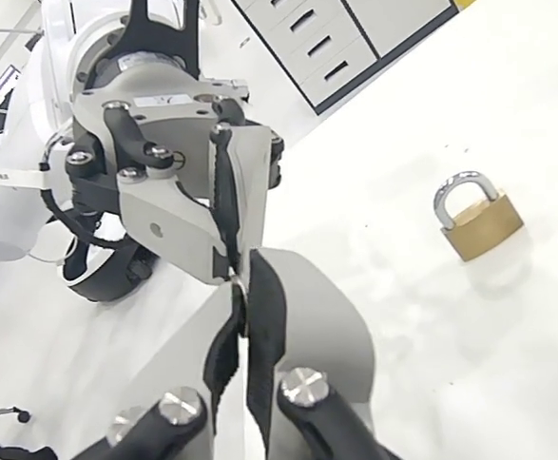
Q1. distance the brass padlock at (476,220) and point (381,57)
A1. 2.114 m.

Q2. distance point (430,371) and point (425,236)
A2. 0.115 m.

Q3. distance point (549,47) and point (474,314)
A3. 0.254 m.

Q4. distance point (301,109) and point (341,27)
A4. 0.469 m.

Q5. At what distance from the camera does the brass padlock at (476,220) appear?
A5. 0.309 m.

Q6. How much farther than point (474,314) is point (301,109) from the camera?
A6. 2.214 m.

